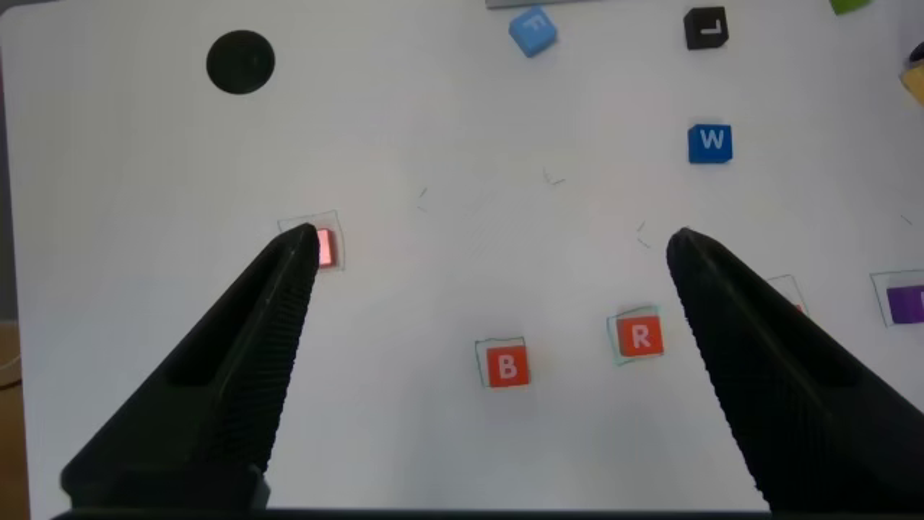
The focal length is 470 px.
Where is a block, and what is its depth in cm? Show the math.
Pixel: (703, 26)
Endpoints: (685, 30), (726, 26)
Size in the image = sqrt((726 - 685)^2 + (30 - 26)^2) = 41 px
True size ≈ 3.3 cm
Depth = focal length * true size / size in the image = 470 * 3.3 / 41 = 37.8 cm
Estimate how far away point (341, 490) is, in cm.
36.1
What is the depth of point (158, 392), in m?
0.070
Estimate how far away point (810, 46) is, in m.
0.411
